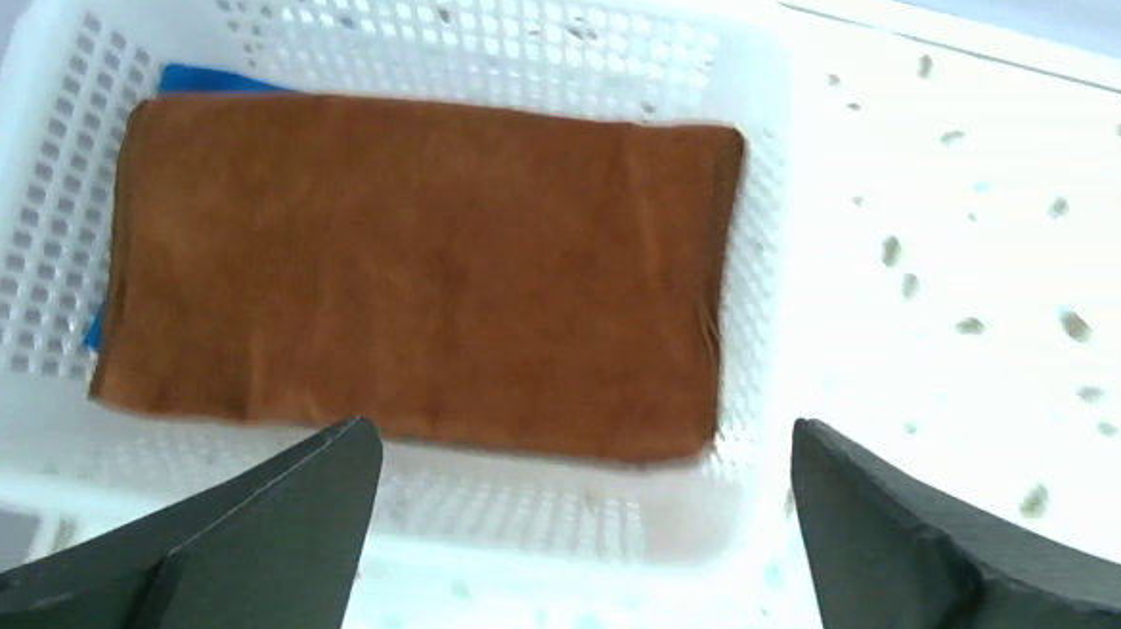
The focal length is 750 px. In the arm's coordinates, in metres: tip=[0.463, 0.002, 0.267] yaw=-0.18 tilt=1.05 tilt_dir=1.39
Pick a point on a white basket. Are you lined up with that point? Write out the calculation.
White basket: pixel (752, 132)
Going straight down, the gripper lands at: (592, 454)
Error right in the picture ≈ 0.074 m
Error up in the picture ≈ 0.148 m
Picture right, in the arm's axes = (cos(yaw), sin(yaw)) = (cos(-0.18), sin(-0.18)) = (0.984, -0.179)
Picture up, in the arm's axes = (-sin(yaw), cos(yaw)) = (0.179, 0.984)
Move = error right * picture right + error up * picture up = 0.074 * (0.984, -0.179) + 0.148 * (0.179, 0.984) = (0.099, 0.132) m
New position = tip + move = (0.463, 0.002) + (0.099, 0.132) = (0.562, 0.134) m
Distance to move = sqrt(0.099^2 + 0.132^2) = 0.165 m
Lined up (within 0.02 m)? 0.165 >= 0.02, so no
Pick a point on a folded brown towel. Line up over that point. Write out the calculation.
Folded brown towel: pixel (421, 276)
Going straight down, the gripper lands at: (592, 454)
Error right in the picture ≈ -0.083 m
Error up in the picture ≈ 0.083 m
Picture right, in the arm's axes = (cos(yaw), sin(yaw)) = (cos(-0.18), sin(-0.18)) = (0.984, -0.179)
Picture up, in the arm's axes = (-sin(yaw), cos(yaw)) = (0.179, 0.984)
Move = error right * picture right + error up * picture up = -0.083 * (0.984, -0.179) + 0.083 * (0.179, 0.984) = (-0.067, 0.097) m
New position = tip + move = (0.463, 0.002) + (-0.067, 0.097) = (0.396, 0.099) m
Distance to move = sqrt((-0.067)^2 + 0.097^2) = 0.118 m
Already lined up (within 0.02 m)? 0.118 >= 0.02, so no
